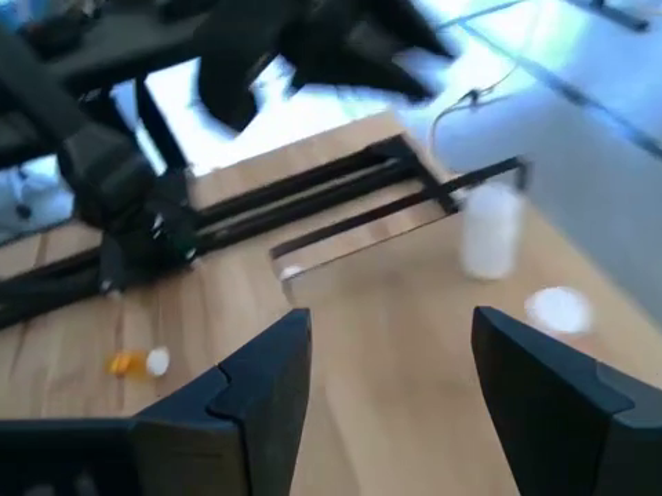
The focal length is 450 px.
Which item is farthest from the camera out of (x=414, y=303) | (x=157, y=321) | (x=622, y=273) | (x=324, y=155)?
(x=622, y=273)

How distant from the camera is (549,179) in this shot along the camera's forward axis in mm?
1717

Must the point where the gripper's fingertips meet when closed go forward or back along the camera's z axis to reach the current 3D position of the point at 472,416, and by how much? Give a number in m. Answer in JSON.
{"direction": "forward", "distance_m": 0.132}

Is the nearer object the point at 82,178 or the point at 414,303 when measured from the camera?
the point at 414,303

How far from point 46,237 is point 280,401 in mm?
734

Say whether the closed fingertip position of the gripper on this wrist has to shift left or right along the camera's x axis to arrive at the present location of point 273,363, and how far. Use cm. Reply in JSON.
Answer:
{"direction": "left", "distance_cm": 2.7}

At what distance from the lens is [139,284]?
22.70 inches

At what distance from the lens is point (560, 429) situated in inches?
2.64

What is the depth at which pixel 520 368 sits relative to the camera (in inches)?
3.12

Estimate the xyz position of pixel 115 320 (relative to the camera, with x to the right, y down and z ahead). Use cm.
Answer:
(-25.7, 8.6, 54.5)

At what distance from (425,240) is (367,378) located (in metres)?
0.118

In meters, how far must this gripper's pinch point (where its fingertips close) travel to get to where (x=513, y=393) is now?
0.033

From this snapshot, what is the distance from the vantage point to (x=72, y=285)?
571 millimetres

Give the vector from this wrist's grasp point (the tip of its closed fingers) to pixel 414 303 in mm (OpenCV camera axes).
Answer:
(40, 19, 191)

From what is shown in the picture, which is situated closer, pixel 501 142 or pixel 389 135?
pixel 389 135

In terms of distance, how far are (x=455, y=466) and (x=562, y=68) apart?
2.531 m

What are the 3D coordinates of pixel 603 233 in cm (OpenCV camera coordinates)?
(94.8, -5.0, 148.9)

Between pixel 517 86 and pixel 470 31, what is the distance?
0.722 metres

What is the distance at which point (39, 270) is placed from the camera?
0.603 m

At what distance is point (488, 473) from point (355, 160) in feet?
1.585

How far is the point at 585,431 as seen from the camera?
6.1cm

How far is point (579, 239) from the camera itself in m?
1.492

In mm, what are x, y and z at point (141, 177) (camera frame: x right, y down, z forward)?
(-212, -80, 512)

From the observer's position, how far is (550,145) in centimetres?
185.4

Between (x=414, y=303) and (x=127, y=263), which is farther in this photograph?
(x=127, y=263)

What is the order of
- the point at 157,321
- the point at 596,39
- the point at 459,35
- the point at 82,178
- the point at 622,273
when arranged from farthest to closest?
the point at 459,35
the point at 596,39
the point at 622,273
the point at 157,321
the point at 82,178

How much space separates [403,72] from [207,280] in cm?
38.6
